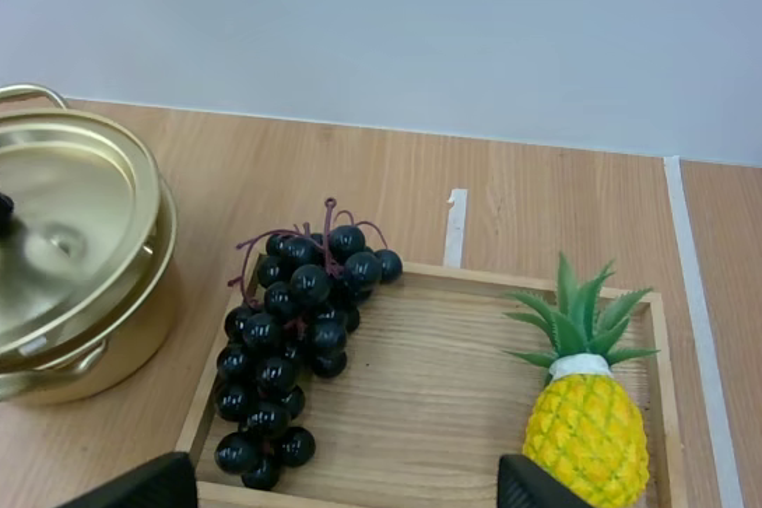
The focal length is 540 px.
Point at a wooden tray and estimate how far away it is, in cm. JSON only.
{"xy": [414, 426], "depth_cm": 30.3}
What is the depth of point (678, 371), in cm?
33.1
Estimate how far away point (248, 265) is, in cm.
34.0
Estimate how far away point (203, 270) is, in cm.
36.5
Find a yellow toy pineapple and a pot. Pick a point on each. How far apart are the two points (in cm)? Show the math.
Yellow toy pineapple: at (586, 437), depth ~ 24.1 cm
Pot: at (91, 316), depth ~ 25.8 cm
Offset across the image ~ 23.8 cm
Depth offset = 25.8 - 24.1 = 1.7 cm
Straight-line distance = sqrt(offset across the image**2 + depth offset**2) = sqrt(23.8**2 + 1.7**2) = 23.9 cm
